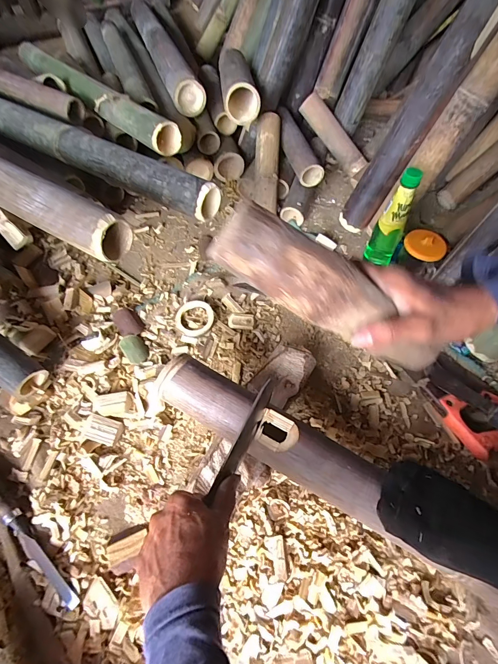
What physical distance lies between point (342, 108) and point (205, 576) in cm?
96.5

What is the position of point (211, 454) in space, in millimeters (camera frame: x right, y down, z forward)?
(-52, 173, 478)

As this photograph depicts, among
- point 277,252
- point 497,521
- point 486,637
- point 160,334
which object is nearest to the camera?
point 277,252

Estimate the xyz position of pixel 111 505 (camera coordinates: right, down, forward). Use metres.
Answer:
(-0.195, 0.247, 0.483)

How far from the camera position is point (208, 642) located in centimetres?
25.0

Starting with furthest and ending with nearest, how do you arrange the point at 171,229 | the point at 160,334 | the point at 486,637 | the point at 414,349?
the point at 171,229, the point at 160,334, the point at 486,637, the point at 414,349

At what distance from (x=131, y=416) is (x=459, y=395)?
53.5cm

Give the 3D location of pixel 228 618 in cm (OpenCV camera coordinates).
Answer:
(-2.5, 35.8, 42.4)

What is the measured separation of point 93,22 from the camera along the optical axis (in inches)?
45.55

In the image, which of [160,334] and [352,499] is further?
[160,334]

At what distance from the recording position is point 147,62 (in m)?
0.931

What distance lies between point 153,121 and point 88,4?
1194 millimetres

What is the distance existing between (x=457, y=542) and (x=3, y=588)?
549 millimetres

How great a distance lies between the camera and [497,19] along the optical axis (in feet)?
1.736

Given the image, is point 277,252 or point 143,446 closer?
point 277,252

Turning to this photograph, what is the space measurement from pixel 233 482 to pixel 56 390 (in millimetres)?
353

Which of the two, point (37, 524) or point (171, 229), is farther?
point (171, 229)

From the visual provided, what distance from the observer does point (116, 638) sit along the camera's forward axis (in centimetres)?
40.7

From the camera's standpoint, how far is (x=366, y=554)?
18.29 inches

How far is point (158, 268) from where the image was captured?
28.50 inches

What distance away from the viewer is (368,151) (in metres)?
0.860

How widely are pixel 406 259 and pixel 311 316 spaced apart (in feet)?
1.604

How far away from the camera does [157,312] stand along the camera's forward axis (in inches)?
25.84
